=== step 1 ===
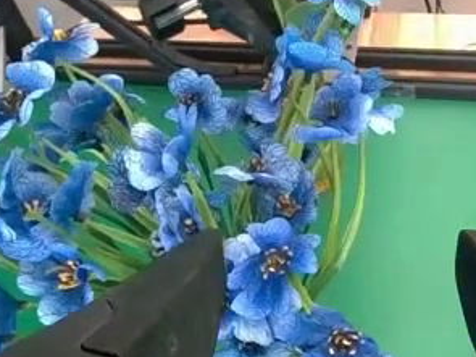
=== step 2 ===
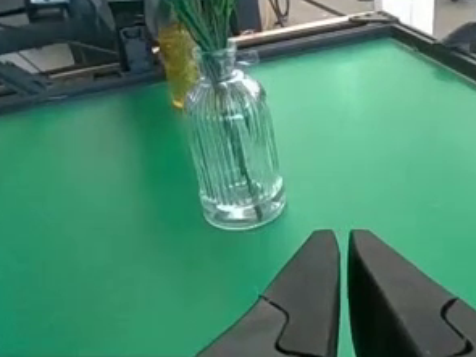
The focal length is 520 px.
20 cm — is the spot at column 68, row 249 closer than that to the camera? No
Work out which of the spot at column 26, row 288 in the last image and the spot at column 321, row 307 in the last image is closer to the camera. spot at column 321, row 307 in the last image
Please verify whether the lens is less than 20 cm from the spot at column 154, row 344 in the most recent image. No
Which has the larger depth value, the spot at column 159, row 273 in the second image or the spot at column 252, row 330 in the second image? spot at column 159, row 273 in the second image
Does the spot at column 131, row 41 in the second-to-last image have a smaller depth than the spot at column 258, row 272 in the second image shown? No
